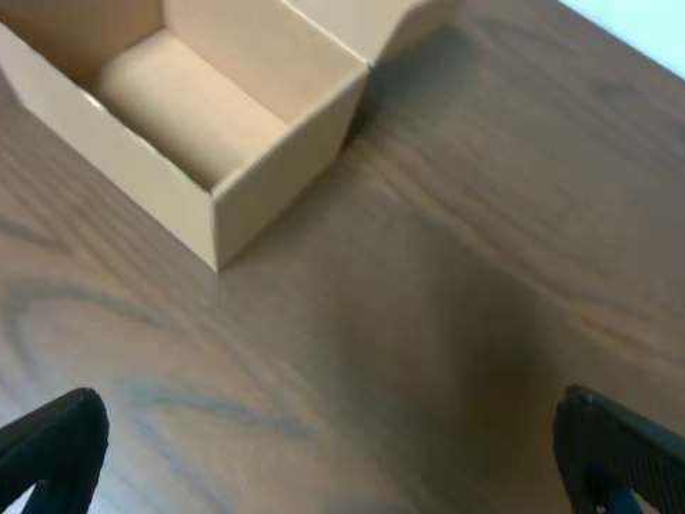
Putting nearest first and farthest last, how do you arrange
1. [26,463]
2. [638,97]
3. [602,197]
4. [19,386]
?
[26,463] → [19,386] → [602,197] → [638,97]

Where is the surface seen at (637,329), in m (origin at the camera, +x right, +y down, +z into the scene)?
(0.230, 0.056, 0.369)

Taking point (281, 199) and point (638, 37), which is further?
point (638, 37)

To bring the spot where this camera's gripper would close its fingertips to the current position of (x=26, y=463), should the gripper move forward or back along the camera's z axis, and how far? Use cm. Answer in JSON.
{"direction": "back", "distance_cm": 2.2}

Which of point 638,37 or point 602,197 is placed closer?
point 602,197

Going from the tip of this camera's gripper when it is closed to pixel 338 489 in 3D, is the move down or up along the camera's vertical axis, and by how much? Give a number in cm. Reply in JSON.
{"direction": "down", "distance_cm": 10.5}

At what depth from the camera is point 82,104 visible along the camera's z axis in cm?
24.3

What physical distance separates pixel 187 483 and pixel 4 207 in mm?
215

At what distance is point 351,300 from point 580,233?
0.692 feet

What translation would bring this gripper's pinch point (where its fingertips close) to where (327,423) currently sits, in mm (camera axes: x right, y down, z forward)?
(-6, 70, 197)

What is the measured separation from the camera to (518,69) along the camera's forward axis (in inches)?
18.08

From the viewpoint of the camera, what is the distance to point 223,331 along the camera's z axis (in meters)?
0.299

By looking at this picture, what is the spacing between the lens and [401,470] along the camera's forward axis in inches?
11.43

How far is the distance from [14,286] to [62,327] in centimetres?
4.1

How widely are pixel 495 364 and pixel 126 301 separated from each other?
255 millimetres

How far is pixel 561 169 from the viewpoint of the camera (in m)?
0.420

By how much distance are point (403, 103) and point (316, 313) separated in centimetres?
20.9

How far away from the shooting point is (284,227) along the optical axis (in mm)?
338

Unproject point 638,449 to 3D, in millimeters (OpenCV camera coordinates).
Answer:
(44, 29, 70)

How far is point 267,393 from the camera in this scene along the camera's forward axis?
29.0 cm

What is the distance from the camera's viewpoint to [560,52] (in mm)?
483

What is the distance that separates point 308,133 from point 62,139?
0.191m

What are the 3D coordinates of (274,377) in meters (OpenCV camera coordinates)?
(-0.044, 0.077, 0.295)

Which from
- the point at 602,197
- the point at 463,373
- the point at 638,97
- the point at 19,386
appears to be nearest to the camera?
the point at 19,386

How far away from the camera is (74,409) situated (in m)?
0.086

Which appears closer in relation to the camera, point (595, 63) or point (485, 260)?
point (485, 260)

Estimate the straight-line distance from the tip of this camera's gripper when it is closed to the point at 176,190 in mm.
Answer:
188
